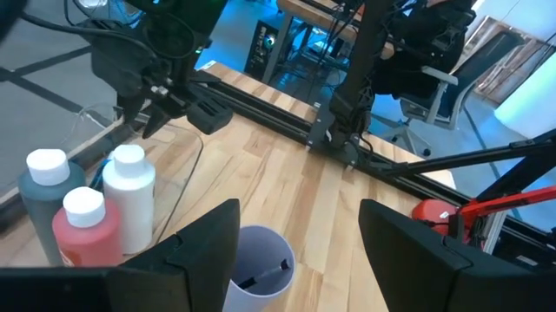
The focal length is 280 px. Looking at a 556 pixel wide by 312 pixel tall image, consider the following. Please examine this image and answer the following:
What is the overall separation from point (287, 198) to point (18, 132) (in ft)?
5.202

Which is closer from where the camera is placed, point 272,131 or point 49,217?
point 49,217

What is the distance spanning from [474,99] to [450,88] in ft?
10.296

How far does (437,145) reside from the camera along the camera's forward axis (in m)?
2.727

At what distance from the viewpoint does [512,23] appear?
133.91 inches

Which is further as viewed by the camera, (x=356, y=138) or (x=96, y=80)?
(x=96, y=80)

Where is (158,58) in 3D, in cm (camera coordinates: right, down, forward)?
(-11.1, -9.2, 25.5)

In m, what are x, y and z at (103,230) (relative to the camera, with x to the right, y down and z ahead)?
(-0.148, 0.060, 0.235)

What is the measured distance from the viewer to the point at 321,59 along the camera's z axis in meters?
2.541

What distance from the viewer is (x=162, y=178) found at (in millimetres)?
465

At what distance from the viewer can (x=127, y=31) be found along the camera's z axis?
25.8 cm

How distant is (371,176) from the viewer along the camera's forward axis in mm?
657

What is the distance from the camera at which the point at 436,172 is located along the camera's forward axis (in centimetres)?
74.7

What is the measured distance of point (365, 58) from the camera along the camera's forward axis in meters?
0.497

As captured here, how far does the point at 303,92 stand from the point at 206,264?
2.302 metres

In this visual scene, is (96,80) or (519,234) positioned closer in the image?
(519,234)

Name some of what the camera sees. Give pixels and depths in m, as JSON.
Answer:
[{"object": "cup", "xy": [255, 246], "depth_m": 0.316}]

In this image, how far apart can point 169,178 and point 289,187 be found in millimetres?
218
